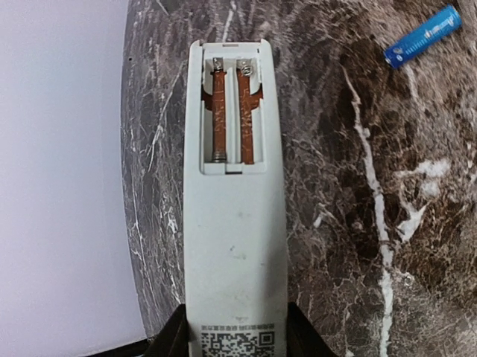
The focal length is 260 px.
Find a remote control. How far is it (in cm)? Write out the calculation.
Position in the image: (235, 245)
Endpoints: (184, 200), (284, 197)
Size in the image = sqrt((284 - 184)**2 + (200 - 197)**2) = 100 px
Physical size ~ 3.4 cm
Depth = focal length * physical size / size in the image = 260 * 3.4 / 100 = 8.8 cm
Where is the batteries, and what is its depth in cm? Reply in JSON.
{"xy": [422, 35], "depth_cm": 7.7}
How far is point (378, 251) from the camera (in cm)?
11.4
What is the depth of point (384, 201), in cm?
11.1
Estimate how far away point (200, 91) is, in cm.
9.4
